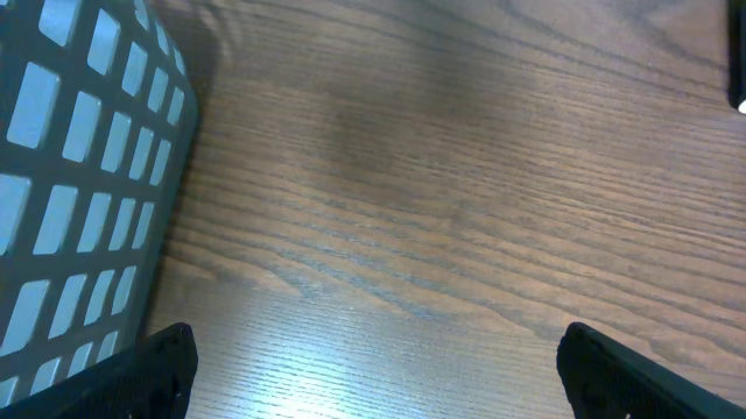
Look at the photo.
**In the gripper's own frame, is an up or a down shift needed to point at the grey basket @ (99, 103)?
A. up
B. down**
A

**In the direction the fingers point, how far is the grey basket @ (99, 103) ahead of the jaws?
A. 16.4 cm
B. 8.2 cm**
B

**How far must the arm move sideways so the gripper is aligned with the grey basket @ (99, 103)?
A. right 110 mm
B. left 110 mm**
B

